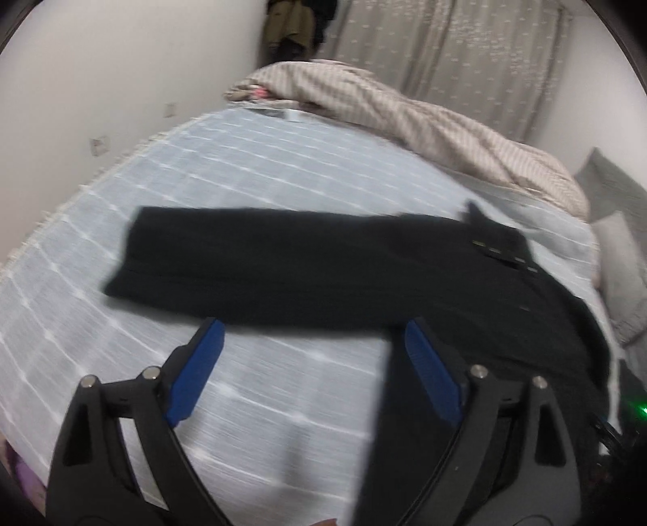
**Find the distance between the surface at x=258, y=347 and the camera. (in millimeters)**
It's roughly 221 millimeters from the lens.

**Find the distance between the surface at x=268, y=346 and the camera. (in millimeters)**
It's roughly 223 millimeters from the lens.

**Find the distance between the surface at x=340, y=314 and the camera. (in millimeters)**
It's roughly 248 millimeters from the lens.

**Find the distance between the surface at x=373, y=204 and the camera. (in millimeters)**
It's roughly 428 millimeters from the lens.

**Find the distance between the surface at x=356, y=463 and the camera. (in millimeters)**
It's roughly 161 millimeters from the lens.

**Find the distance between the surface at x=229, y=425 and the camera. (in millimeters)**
It's roughly 166 millimeters from the lens.

